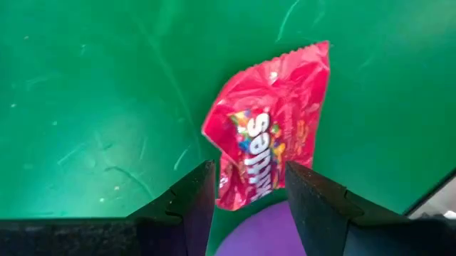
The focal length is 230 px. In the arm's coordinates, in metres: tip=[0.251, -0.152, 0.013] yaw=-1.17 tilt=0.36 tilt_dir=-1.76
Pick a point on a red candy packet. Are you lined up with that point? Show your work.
Red candy packet: pixel (267, 145)
Going straight down, the gripper lands at: (251, 170)
Gap right in the image ≈ 0.007 m
Gap up in the image ≈ 0.012 m
Image right, in the arm's axes = (cos(yaw), sin(yaw)) = (cos(-1.17), sin(-1.17)) = (0.390, -0.921)
Image up, in the arm's axes = (-sin(yaw), cos(yaw)) = (0.921, 0.390)
Move = gap right × image right + gap up × image up = 0.007 × (0.390, -0.921) + 0.012 × (0.921, 0.390) = (0.014, -0.002) m
Target = tip + move = (0.251, -0.152) + (0.014, -0.002) = (0.265, -0.154) m
Length of the move = √(0.014² + (-0.002)²) = 0.014 m
Lined up (within 0.02 m)? 0.014 < 0.02, so yes
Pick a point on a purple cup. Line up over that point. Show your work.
Purple cup: pixel (263, 235)
Going straight down, the gripper lands at: (251, 170)
Gap right in the image ≈ 0.010 m
Gap up in the image ≈ -0.052 m
Image right, in the arm's axes = (cos(yaw), sin(yaw)) = (cos(-1.17), sin(-1.17)) = (0.390, -0.921)
Image up, in the arm's axes = (-sin(yaw), cos(yaw)) = (0.921, 0.390)
Move = gap right × image right + gap up × image up = 0.010 × (0.390, -0.921) + (-0.052) × (0.921, 0.390) = (-0.044, -0.029) m
Target = tip + move = (0.251, -0.152) + (-0.044, -0.029) = (0.207, -0.181) m
Length of the move = √((-0.044)² + (-0.029)²) = 0.053 m
Lined up already (within 0.02 m)? 0.053 ≥ 0.02, so no
